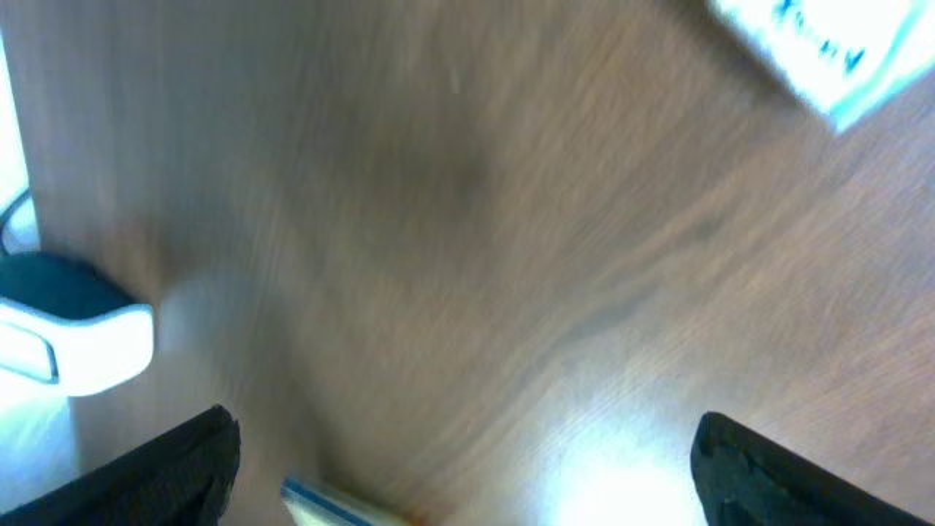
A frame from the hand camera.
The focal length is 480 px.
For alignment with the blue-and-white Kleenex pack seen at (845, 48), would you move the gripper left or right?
right
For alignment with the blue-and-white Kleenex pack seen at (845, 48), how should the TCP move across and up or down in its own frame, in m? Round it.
right 0.09 m, then up 0.07 m
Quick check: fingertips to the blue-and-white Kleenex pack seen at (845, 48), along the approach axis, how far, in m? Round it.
0.06 m
